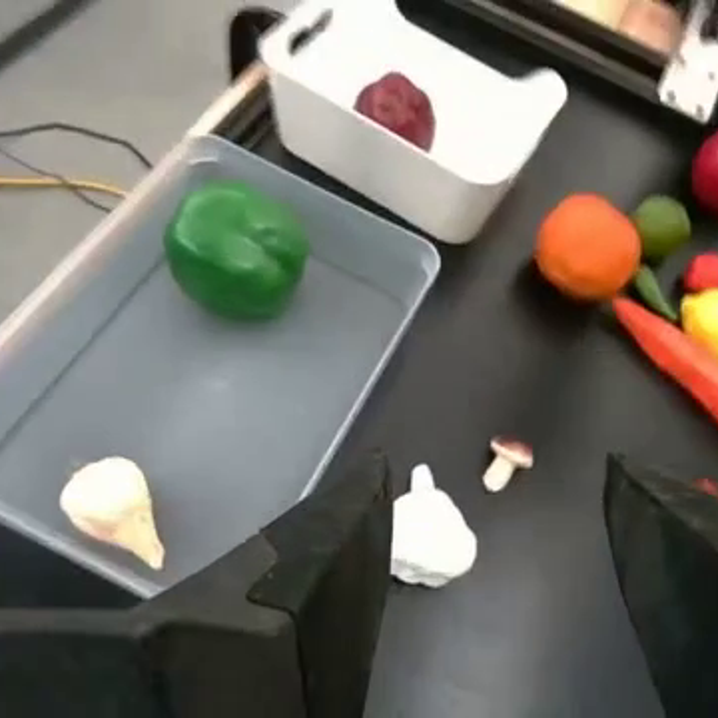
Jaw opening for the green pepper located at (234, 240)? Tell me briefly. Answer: My estimate is 7.9 cm.
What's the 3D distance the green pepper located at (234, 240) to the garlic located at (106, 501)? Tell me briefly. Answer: Estimated: 16.3 cm.
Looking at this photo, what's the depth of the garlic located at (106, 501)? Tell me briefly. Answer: I'd say 33.9 cm.
